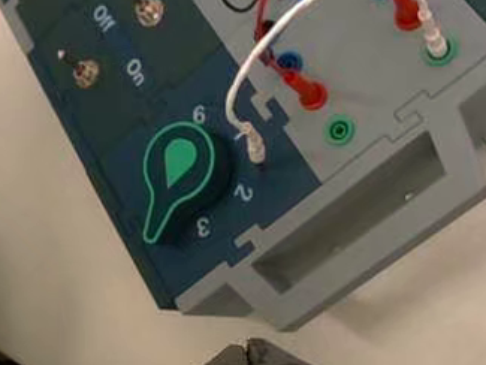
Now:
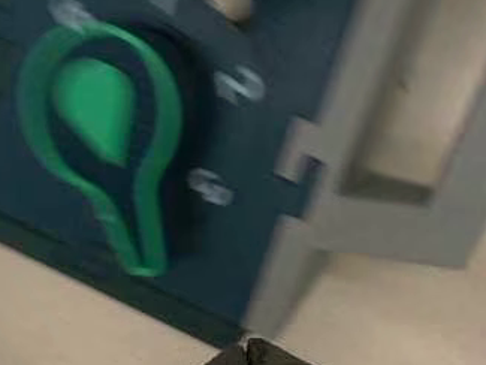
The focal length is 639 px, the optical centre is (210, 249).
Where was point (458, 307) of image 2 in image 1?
[449, 311]
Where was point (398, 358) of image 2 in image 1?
[407, 350]
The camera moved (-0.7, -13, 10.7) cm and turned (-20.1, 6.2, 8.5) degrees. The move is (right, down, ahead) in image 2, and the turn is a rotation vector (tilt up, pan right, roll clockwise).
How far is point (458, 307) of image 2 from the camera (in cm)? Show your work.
Match in image 1: (449, 311)
Lens distortion: small
With the camera's turn undone = (449, 311) rotated by (20.1, -6.2, -8.5) degrees = (369, 54)
Shift in y = 54 - 307 = -253 px
Pixels from centre = 54 - 249 = -195 px
Depth = (focal length × move down - pixels from centre × move ahead) / shift = (639 × (-13) - (-195) × 10.7) / (-253) = (-8307 - (-2086.5)) / (-253) = -6220.5 / (-253) = 24.6 cm
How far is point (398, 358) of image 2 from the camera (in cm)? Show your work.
Match in image 1: (407, 350)
Lens distortion: small
With the camera's turn undone = (407, 350) rotated by (20.1, -6.2, -8.5) degrees = (331, 99)
Shift in y = 99 - 358 = -259 px
Pixels from centre = 99 - 249 = -150 px
Depth = (focal length × move down - pixels from centre × move ahead) / shift = (639 × (-13) - (-150) × 10.7) / (-259) = (-8307 - (-1605)) / (-259) = -6702 / (-259) = 25.9 cm
